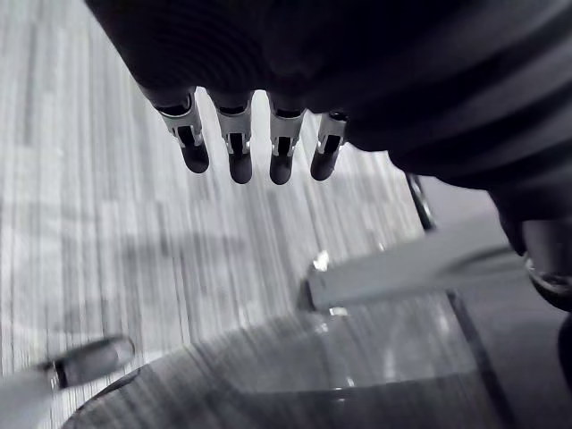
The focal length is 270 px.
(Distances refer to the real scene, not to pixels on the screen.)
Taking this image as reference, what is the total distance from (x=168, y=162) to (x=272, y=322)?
460 mm

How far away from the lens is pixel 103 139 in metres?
0.593

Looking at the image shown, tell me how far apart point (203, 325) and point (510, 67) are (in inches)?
24.23

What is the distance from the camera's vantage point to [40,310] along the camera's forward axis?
0.465m

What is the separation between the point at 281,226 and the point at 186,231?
0.257m

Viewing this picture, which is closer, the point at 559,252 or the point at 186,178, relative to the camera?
the point at 559,252

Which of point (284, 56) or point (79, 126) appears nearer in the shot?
point (284, 56)

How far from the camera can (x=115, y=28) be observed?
64mm

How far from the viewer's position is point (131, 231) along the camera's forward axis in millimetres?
567

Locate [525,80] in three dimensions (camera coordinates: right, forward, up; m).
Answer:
(0.076, 0.088, 0.047)

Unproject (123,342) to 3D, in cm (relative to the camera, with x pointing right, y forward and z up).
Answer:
(-31.4, 50.1, -22.0)

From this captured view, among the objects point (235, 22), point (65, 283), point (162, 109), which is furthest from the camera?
point (65, 283)

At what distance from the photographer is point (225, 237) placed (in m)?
0.669

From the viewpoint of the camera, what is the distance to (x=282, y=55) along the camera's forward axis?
0.302 feet

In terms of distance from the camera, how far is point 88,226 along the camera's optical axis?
532 mm

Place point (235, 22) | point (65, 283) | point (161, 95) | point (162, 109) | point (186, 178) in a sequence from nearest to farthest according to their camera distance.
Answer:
point (235, 22), point (161, 95), point (162, 109), point (65, 283), point (186, 178)

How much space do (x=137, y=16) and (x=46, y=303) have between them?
600mm

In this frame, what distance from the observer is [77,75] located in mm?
610

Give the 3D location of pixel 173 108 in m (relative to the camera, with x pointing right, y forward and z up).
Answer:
(-0.047, 0.106, 0.045)

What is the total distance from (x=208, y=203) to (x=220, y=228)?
0.069m

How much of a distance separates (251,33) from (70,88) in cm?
75.3

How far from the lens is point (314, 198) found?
84.2 centimetres

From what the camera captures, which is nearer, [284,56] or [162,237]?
[284,56]
